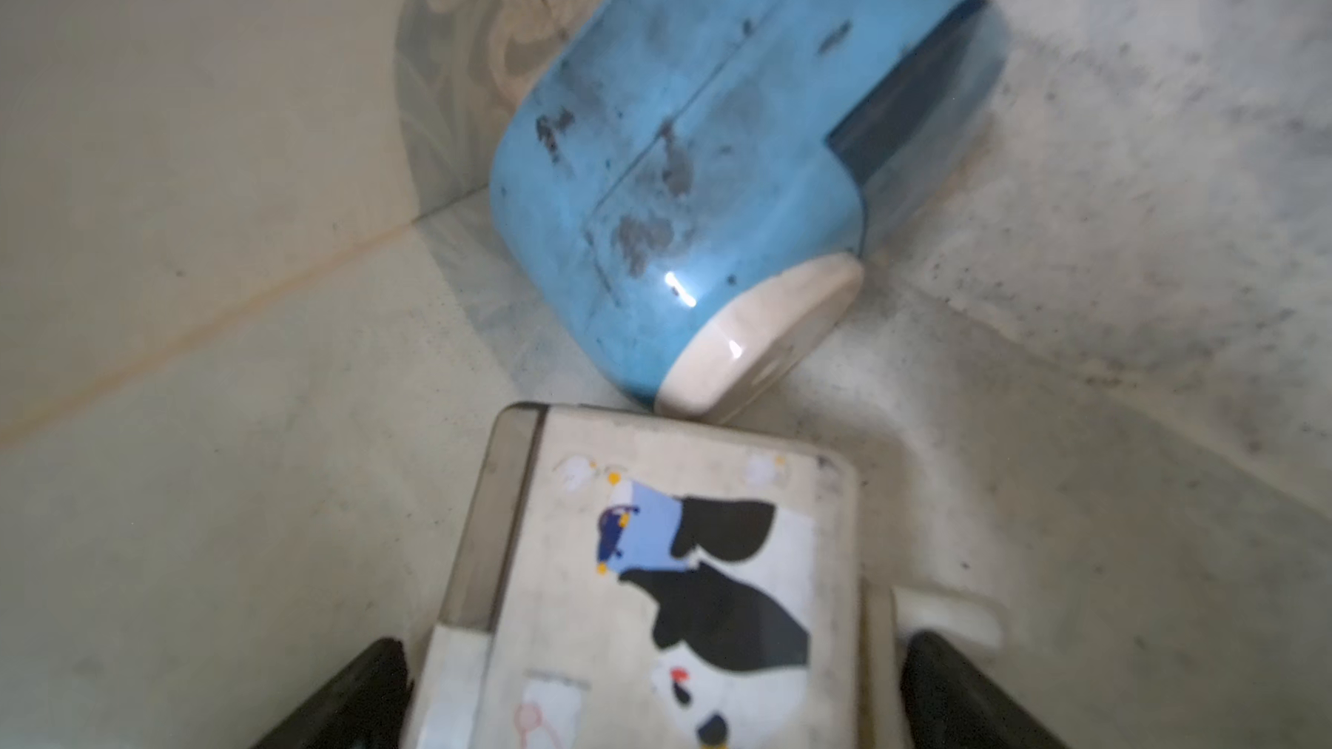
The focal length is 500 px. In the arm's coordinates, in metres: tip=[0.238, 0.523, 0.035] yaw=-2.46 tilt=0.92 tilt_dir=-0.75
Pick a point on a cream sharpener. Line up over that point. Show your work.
Cream sharpener: at (647, 585)
Spot straight below the gripper: (650, 677)
Offset right in the image ≈ 0.004 m
Offset up in the image ≈ 0.012 m
Image right, in the arm's axes = (cos(yaw), sin(yaw)) = (cos(-2.46), sin(-2.46)) = (-0.777, -0.630)
Image up, in the arm's axes = (-sin(yaw), cos(yaw)) = (0.630, -0.777)
Move = offset right × image right + offset up × image up = 0.004 × (-0.777, -0.630) + 0.012 × (0.630, -0.777) = (0.004, -0.012) m
New position = tip + move = (0.238, 0.523) + (0.004, -0.012) = (0.242, 0.511) m
Distance to move = √(0.004² + (-0.012)²) = 0.013 m
Lined up already (within 0.02 m)? 0.013 < 0.02, so yes
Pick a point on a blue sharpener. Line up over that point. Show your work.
Blue sharpener: at (684, 177)
Spot straight below the gripper: (650, 677)
Offset right in the image ≈ 0.013 m
Offset up in the image ≈ 0.067 m
Image right, in the arm's axes = (cos(yaw), sin(yaw)) = (cos(-2.46), sin(-2.46)) = (-0.777, -0.630)
Image up, in the arm's axes = (-sin(yaw), cos(yaw)) = (0.630, -0.777)
Move = offset right × image right + offset up × image up = 0.013 × (-0.777, -0.630) + 0.067 × (0.630, -0.777) = (0.032, -0.060) m
New position = tip + move = (0.238, 0.523) + (0.032, -0.060) = (0.270, 0.463) m
Distance to move = √(0.032² + (-0.060)²) = 0.068 m
Lined up already (within 0.02 m)? 0.068 ≥ 0.02, so no
